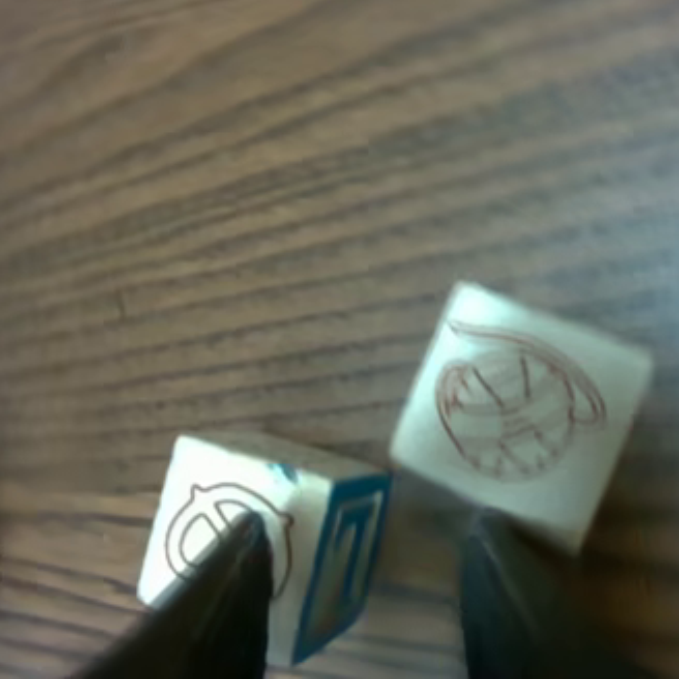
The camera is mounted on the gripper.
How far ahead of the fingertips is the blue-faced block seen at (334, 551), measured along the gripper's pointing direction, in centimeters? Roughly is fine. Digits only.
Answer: 1
